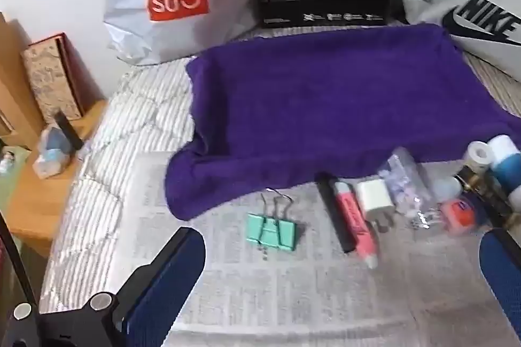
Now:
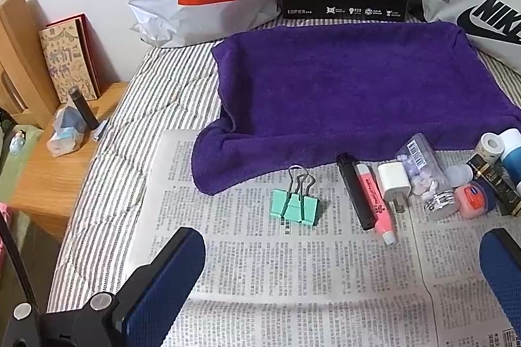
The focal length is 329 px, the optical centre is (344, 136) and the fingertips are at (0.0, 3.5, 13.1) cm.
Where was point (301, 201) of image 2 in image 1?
[276, 225]
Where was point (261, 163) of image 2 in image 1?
[236, 186]
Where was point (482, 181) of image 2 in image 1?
[471, 195]
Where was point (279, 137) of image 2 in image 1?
[253, 159]
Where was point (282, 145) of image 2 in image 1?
[257, 166]
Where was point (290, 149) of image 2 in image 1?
[266, 170]
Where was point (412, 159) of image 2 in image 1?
[394, 175]
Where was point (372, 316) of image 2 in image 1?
[354, 346]
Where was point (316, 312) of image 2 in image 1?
[296, 343]
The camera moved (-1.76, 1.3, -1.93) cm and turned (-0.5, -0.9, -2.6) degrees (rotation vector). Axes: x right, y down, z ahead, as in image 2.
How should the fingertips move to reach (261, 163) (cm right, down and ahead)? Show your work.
Match in image 1: (236, 186)
Lens distortion: too large to triangulate
Estimated depth: about 31.5 cm
Right of the camera: about -8.1 cm
Down from the camera: about 2.7 cm
Offset = (right, down, depth) - fingertips = (-8.1, 2.7, 31.5) - (0.0, 3.5, 13.1) = (-8.1, -0.8, 18.4) cm
Between the fingers? no
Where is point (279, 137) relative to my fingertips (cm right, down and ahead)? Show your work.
Match in image 1: (253, 159)
Lens distortion: too large to triangulate
Estimated depth: about 30.8 cm
Right of the camera = (x - centre x) * depth / focal length = (279 - 344) * 30.8 / 329 = -6.1 cm
Down from the camera = (y - centre y) * depth / focal length = (137 - 136) * 30.8 / 329 = 0.1 cm
Offset = (right, down, depth) - fingertips = (-6.1, 0.1, 30.8) - (0.0, 3.5, 13.1) = (-6.1, -3.4, 17.7) cm
Between the fingers? no
